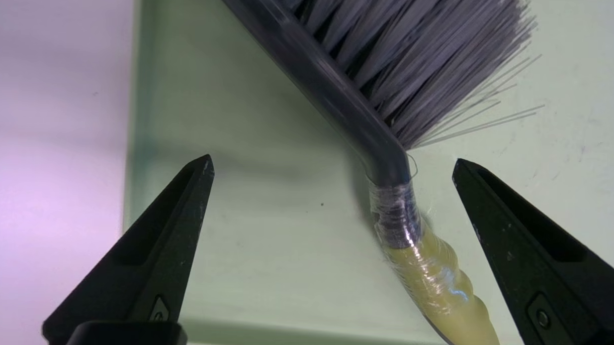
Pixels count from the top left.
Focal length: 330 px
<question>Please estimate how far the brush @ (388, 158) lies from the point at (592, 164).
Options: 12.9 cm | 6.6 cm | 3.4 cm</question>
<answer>12.9 cm</answer>
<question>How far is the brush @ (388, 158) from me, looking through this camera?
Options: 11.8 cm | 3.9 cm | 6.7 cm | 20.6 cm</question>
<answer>11.8 cm</answer>
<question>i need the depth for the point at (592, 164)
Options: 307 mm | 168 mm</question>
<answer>168 mm</answer>
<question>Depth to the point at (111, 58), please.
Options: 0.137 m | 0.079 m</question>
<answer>0.137 m</answer>
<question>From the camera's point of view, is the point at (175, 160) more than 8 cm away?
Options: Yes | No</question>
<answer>Yes</answer>
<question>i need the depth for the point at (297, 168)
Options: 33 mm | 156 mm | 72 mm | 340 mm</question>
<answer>156 mm</answer>
